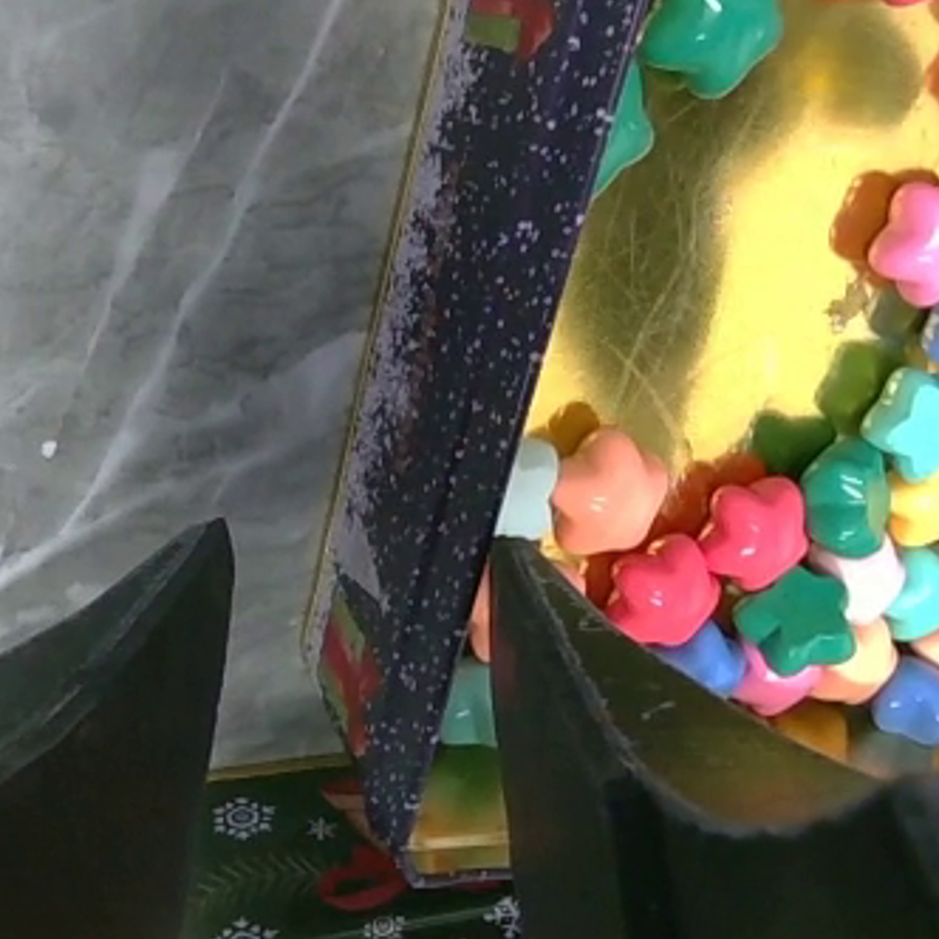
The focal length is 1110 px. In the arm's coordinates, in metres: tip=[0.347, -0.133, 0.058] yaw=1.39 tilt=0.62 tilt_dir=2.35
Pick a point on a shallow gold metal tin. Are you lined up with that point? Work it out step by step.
Shallow gold metal tin: pixel (728, 329)
Going straight down, the gripper lands at: (265, 430)
Gap right in the picture ≈ 0.089 m
Gap up in the picture ≈ 0.010 m
Picture right, in the arm's axes = (cos(yaw), sin(yaw)) = (cos(1.39), sin(1.39)) = (0.180, 0.984)
Picture up, in the arm's axes = (-sin(yaw), cos(yaw)) = (-0.984, 0.180)
Move = gap right × picture right + gap up × picture up = 0.089 × (0.180, 0.984) + 0.010 × (-0.984, 0.180) = (0.006, 0.089) m
Target = tip + move = (0.347, -0.133) + (0.006, 0.089) = (0.353, -0.044) m
Distance to move = √(0.006² + 0.089²) = 0.089 m
Lined up (within 0.02 m)? 0.089 ≥ 0.02, so no
